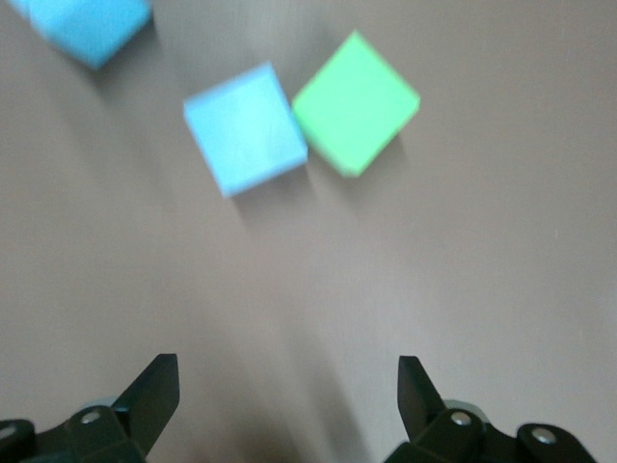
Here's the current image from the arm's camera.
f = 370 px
Give me the direct distance from the blue block seen at (246, 129) to the green block seen at (354, 103). Answer in mm. Format: JSON Answer: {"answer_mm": 70}
Give me the direct distance from the point at (349, 437) to the point at (169, 247). Answer in mm. Format: JSON Answer: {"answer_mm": 234}
Give me the direct distance from the point at (185, 47) to the point at (36, 199). Answer in mm. Format: JSON Answer: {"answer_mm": 168}
Give me the direct distance from the point at (437, 301) to the point at (594, 188). Answer in mm. Format: JSON Answer: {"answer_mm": 165}
Tell me the distance between the camera and the point at (594, 188). Answer in mm. Format: JSON Answer: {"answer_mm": 318}
the depth at the blue block seen at (246, 129) (mm)? Format: JSON Answer: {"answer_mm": 238}
Estimate the camera's range to the green block seen at (354, 103). Answer in mm. Format: JSON Answer: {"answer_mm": 236}
